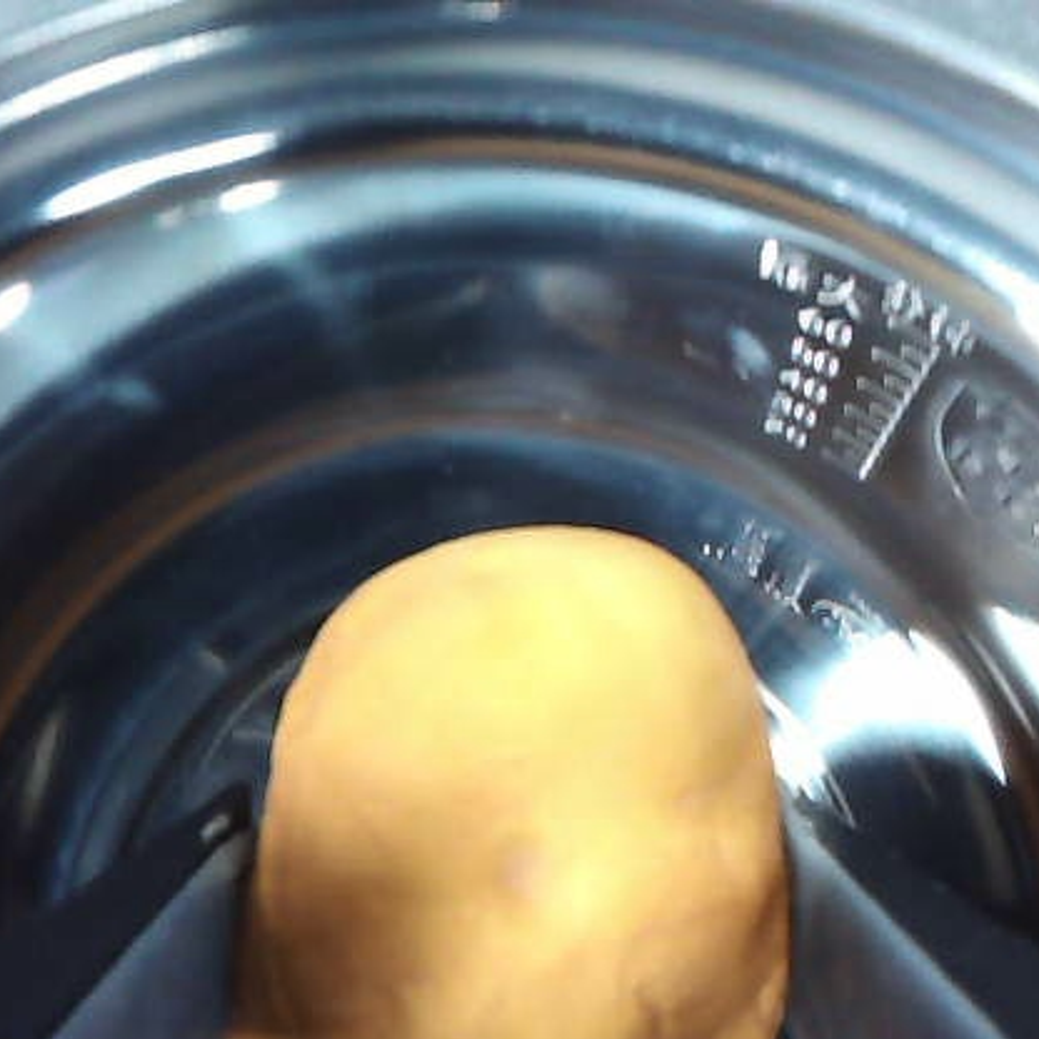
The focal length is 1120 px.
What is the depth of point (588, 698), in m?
0.099
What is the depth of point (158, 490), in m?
0.172
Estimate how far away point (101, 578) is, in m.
0.176
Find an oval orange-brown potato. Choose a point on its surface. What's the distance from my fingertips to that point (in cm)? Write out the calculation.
Where the fingertips would meet: at (510, 813), depth ≈ 13.4 cm
Oval orange-brown potato: at (518, 897), depth ≈ 9.1 cm
Ahead = object depth - fingertip depth = 9.1 - 13.4 = -4.3 cm
Right of the fingertips ≈ 0.1 cm
Down from the fingertips ≈ -0.1 cm
Distance = √(ahead² + right² + down²) = √((-4.3)² + 0.1² + (-0.1)²) = 4.3 cm
